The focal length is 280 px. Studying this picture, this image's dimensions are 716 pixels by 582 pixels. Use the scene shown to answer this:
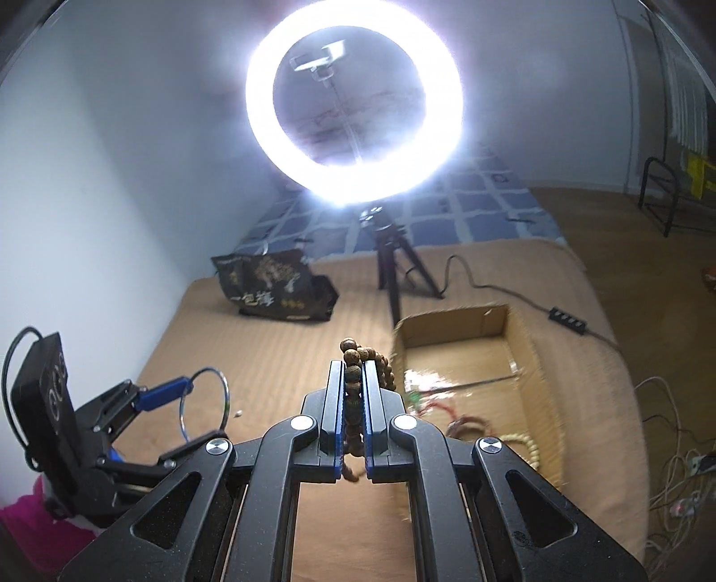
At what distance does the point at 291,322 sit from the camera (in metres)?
0.515

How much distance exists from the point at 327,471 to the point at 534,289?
48.0cm

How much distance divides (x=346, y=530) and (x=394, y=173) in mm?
416

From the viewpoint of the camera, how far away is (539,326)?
356 millimetres

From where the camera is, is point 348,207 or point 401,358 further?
point 348,207

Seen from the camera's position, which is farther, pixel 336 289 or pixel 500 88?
pixel 500 88

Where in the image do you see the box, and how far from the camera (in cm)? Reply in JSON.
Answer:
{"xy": [452, 326], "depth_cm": 36.7}

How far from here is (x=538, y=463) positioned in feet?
0.703

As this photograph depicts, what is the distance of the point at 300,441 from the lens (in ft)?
0.232

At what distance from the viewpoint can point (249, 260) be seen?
0.465m

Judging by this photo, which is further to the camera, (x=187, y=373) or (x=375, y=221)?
(x=187, y=373)

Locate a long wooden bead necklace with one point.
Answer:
(351, 358)

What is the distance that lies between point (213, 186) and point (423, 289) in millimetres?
763

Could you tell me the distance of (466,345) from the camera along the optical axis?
0.371 metres

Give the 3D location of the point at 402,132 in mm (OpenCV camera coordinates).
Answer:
(197, -646, 929)

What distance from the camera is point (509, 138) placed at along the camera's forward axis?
3.833ft

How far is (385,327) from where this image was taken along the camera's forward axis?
44.9 centimetres

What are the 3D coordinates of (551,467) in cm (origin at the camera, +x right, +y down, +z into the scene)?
(20.5, 17.5, 18.7)

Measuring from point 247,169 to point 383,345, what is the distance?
925 millimetres

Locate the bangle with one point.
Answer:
[225, 394]
